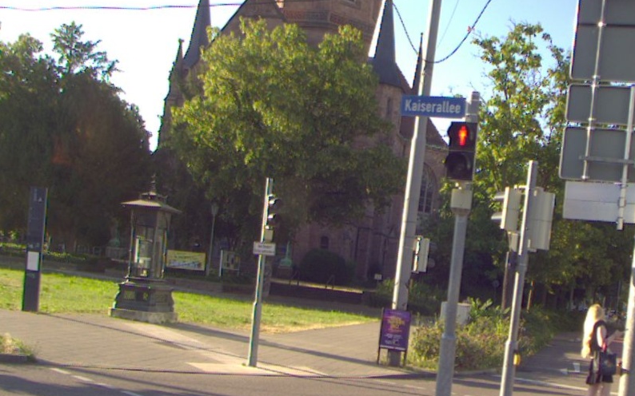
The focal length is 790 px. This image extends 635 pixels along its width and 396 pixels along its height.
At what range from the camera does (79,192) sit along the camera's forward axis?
50.1 metres

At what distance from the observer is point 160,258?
2096 centimetres

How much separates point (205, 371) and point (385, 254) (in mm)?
64632

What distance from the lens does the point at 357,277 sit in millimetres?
68598

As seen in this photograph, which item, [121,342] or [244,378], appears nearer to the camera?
[244,378]

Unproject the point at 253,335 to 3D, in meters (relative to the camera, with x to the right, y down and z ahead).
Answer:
(-1.68, 3.49, 20.66)

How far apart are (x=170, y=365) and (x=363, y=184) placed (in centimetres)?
2846

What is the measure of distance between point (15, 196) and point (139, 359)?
38.4m

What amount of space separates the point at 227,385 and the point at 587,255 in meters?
47.3

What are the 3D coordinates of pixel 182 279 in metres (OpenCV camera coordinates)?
(-7.92, 4.74, 47.28)

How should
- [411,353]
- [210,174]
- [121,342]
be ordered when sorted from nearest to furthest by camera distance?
[121,342], [411,353], [210,174]

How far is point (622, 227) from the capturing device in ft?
34.5

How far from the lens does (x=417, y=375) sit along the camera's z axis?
16824mm

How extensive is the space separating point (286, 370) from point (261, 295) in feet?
96.8

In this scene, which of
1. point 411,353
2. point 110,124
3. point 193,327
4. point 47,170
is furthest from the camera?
point 110,124

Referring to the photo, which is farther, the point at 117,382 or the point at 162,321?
the point at 162,321

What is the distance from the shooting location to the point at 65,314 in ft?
64.0

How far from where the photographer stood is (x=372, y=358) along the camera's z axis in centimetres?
1911

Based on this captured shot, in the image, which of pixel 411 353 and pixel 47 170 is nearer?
pixel 411 353

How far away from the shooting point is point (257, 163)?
40.7 metres

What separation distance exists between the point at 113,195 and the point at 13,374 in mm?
40225

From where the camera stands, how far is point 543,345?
33.5 m

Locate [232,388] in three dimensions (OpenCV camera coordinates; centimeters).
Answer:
(-132, 285, 1214)
